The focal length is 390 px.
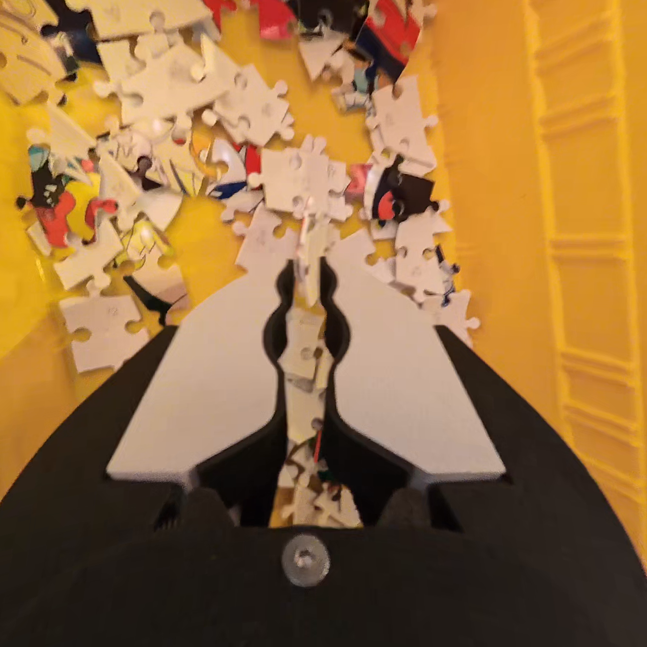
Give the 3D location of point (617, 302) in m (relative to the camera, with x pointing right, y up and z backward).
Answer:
(0.104, 0.009, -0.142)

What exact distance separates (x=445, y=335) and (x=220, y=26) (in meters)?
0.15

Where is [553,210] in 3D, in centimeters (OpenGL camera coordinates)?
(8.9, 4.5, -15.2)

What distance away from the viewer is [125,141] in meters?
0.13

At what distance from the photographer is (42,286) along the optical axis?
13.8 cm

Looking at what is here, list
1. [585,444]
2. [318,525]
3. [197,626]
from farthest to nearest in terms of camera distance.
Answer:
[318,525] > [585,444] > [197,626]

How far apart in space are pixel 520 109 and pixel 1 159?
0.19m

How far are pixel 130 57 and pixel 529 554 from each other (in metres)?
0.18

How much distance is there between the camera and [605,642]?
0.05 m

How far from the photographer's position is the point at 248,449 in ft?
0.23

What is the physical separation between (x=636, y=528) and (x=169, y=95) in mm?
243

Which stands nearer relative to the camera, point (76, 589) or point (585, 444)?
point (76, 589)

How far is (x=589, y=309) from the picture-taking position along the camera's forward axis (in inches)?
5.97

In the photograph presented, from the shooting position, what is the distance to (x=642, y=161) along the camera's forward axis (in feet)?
0.40

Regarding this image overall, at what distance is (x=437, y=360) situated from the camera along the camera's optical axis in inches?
3.41

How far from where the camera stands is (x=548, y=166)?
147 millimetres

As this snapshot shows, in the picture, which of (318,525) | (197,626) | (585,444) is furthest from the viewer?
(318,525)

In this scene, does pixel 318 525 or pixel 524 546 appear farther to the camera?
pixel 318 525

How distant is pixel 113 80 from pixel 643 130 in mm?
178

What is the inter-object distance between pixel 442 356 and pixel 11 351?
123 millimetres

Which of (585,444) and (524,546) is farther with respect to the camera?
(585,444)

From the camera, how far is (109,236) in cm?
13.8

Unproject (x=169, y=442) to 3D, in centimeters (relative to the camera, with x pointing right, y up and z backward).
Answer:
(-2.7, -2.0, -6.9)
